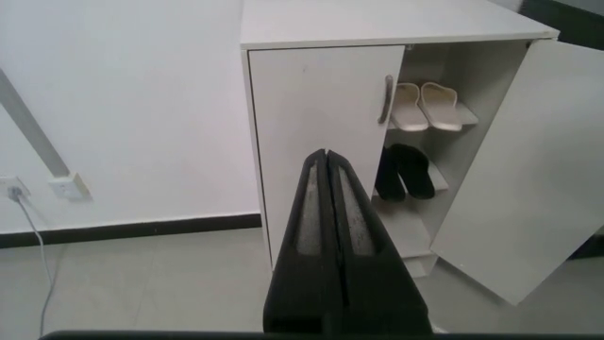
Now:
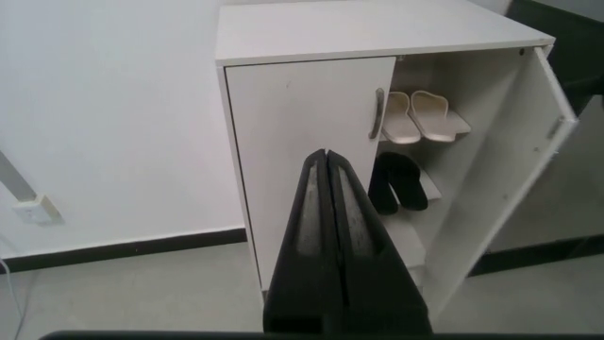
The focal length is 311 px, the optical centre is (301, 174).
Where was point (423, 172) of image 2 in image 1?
[431, 163]
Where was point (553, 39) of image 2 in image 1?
[558, 32]
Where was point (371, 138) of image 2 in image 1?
[380, 123]
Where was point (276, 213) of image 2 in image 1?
[289, 193]
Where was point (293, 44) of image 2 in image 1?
[310, 33]
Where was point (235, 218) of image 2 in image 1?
[251, 203]
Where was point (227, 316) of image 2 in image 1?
[239, 295]
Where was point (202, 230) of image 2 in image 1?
[218, 214]
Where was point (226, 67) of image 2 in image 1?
[249, 51]
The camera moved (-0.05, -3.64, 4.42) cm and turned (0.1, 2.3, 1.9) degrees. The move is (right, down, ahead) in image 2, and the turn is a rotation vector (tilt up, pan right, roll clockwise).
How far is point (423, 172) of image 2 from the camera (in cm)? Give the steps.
Same point in image 1: (431, 163)
Lens distortion: small
Without the rotation = (431, 163) rotated by (-0.1, -2.3, -1.9) degrees = (416, 160)
Parallax in y = 160 - 172 = -12 px
Pixels from centre = 160 - 174 = -14 px
Depth = (focal length * move down - pixels from centre * move ahead) / parallax = (311 * (-3.64) - (-14) * 4.42) / (-12) = (-1132.04 - (-61.88)) / (-12) = -1070.16 / (-12) = 89.2 cm
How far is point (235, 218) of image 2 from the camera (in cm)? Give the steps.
Same point in image 1: (251, 203)
Lens distortion: small
Without the rotation = (251, 203) rotated by (-0.1, -2.3, -1.9) degrees = (239, 206)
Parallax in y = 206 - 218 = -12 px
Pixels from centre = 206 - 174 = 32 px
Depth = (focal length * move down - pixels from centre * move ahead) / parallax = (311 * (-3.64) - 32 * 4.42) / (-12) = (-1132.04 - 141.44) / (-12) = -1273.48 / (-12) = 106.1 cm
